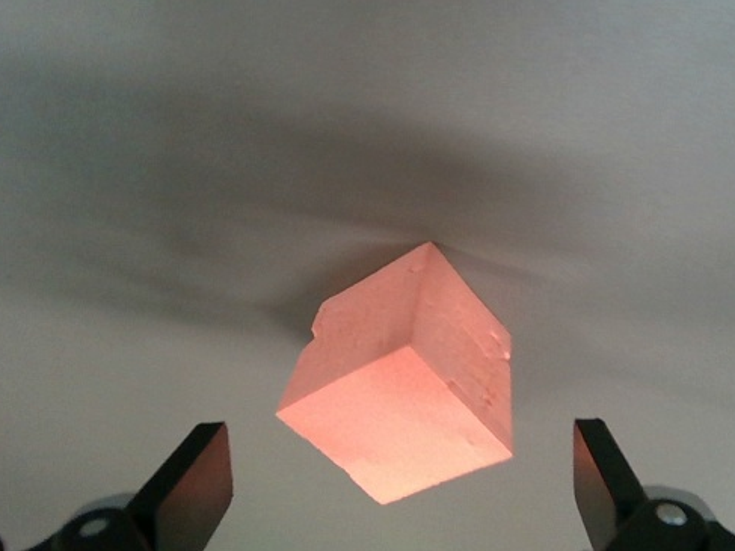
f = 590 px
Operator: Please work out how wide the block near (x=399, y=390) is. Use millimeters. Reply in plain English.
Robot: roughly 84 mm
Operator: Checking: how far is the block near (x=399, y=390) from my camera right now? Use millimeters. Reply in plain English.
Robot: The block near (x=399, y=390) sits about 190 mm away.
